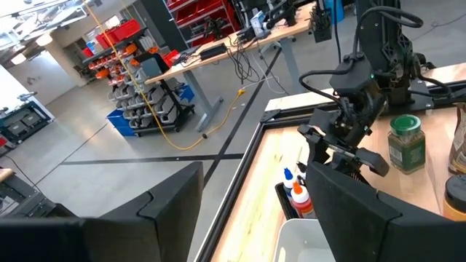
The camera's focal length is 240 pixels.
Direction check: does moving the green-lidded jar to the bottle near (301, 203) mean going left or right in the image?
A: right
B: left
B
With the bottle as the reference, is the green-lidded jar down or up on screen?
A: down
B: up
B
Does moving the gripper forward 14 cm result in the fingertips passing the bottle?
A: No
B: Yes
A
